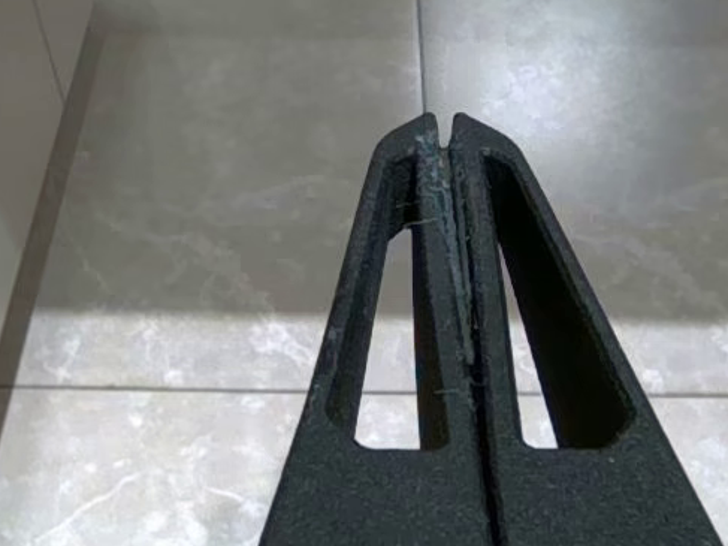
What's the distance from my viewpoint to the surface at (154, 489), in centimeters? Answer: Its depth is about 80.6 cm.
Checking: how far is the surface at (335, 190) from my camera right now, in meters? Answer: 0.992 m or so.
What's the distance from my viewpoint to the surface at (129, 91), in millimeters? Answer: Looks like 1064 mm.
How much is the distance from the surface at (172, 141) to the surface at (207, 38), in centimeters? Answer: 16.5 cm
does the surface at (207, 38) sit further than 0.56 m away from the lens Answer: yes
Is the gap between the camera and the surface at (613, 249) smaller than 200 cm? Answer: yes
